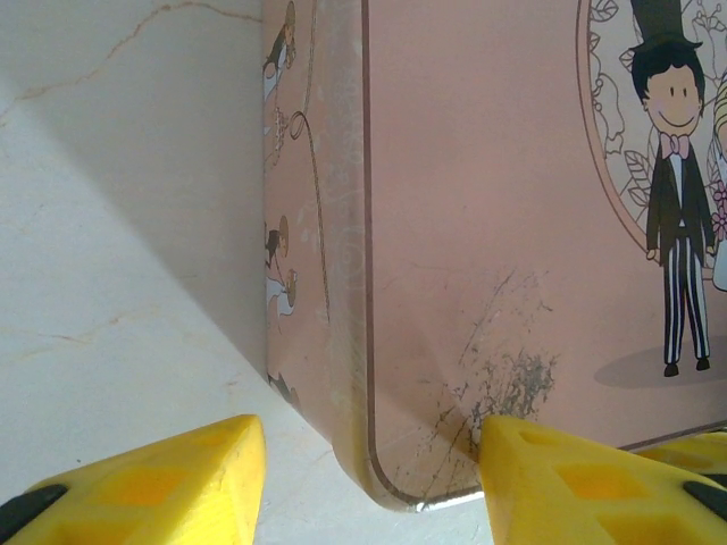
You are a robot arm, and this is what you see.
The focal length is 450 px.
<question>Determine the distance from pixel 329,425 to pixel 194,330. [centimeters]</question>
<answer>They're about 7.0 centimetres apart.</answer>
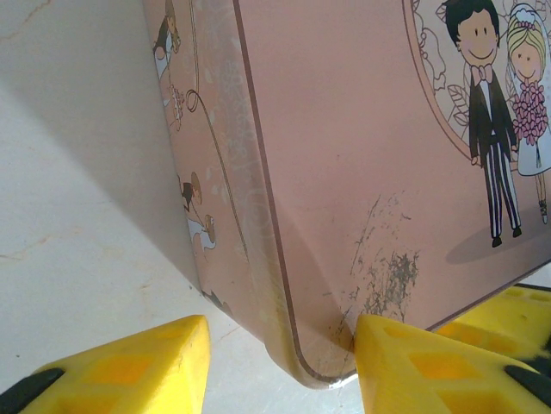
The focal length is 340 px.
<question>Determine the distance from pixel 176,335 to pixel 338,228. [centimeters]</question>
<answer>They're about 5.1 centimetres apart.</answer>
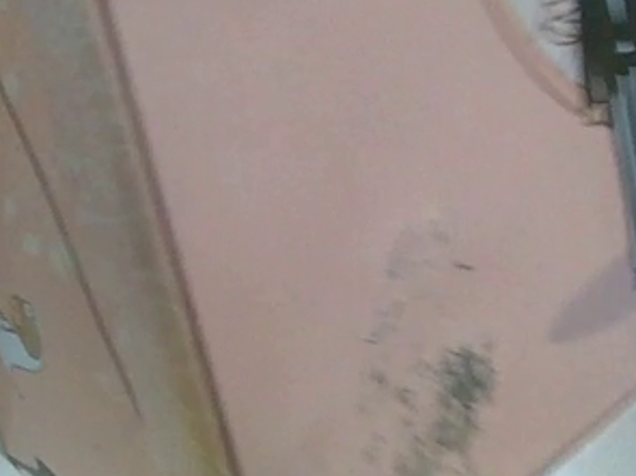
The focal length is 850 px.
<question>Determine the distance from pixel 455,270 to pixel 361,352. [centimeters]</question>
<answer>They're about 2.1 centimetres apart.</answer>
